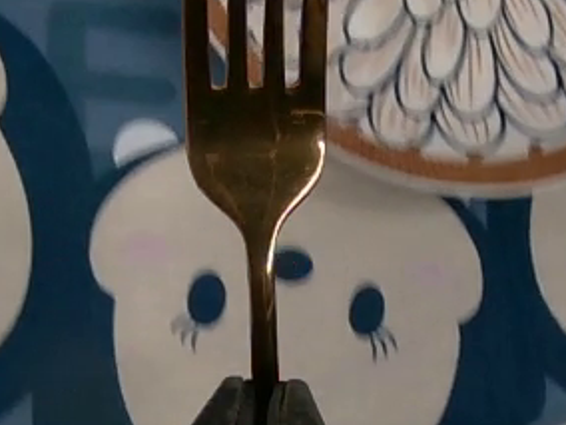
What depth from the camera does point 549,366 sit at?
282 mm

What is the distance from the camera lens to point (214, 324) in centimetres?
26.2

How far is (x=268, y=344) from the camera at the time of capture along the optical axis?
141mm

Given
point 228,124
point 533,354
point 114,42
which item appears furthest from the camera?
point 533,354

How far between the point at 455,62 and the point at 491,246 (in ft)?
0.214

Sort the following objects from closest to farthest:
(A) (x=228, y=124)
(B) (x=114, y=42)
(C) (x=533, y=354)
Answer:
(A) (x=228, y=124) → (B) (x=114, y=42) → (C) (x=533, y=354)

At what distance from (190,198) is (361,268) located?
0.064 metres

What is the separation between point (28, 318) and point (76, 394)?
1.15 inches

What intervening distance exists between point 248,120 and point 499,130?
15.2cm

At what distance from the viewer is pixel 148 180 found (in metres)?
0.260

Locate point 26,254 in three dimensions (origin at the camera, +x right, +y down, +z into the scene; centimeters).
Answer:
(-8.2, 1.4, 25.2)

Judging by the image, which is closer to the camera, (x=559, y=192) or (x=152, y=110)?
(x=152, y=110)

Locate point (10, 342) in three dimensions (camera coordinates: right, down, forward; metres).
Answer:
(-0.088, 0.042, 0.251)

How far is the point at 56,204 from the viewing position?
0.255m

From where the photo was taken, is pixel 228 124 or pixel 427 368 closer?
pixel 228 124

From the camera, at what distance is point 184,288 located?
26.1cm

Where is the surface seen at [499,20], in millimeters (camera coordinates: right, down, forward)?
(75, -65, 277)

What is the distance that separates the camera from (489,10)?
0.276 meters

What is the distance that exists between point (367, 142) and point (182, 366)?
0.096 meters

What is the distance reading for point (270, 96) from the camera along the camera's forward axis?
5.30 inches

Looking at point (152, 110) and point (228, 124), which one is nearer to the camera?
point (228, 124)

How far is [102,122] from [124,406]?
0.306 ft

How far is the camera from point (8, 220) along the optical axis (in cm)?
25.2
